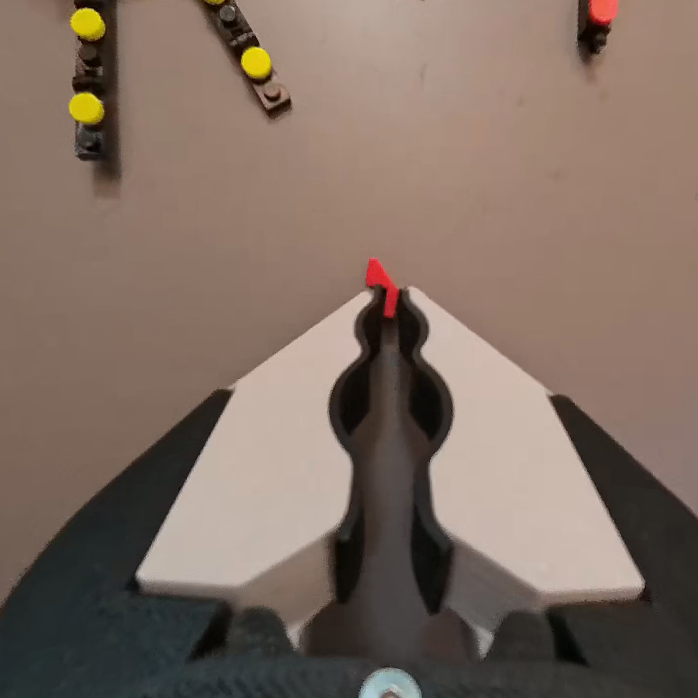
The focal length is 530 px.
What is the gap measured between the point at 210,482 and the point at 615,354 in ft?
0.41

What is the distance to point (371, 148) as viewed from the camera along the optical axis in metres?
0.16

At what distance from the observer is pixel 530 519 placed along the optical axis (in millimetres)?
71

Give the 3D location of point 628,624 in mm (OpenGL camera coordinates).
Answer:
(32, -31, -58)

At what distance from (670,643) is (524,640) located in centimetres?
1.6

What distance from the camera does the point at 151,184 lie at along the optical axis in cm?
15.7

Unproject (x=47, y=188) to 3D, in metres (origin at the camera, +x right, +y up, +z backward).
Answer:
(-0.085, 0.046, -0.158)

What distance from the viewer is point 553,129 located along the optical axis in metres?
0.15

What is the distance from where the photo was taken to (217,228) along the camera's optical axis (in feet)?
0.52

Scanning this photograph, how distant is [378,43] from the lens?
0.15 m

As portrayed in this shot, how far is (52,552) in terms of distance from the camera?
72 mm

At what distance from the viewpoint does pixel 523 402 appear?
90 mm

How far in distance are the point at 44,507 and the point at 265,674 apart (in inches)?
5.12

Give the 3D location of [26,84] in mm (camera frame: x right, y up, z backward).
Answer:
(-91, 76, -158)

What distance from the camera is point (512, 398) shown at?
0.09 m
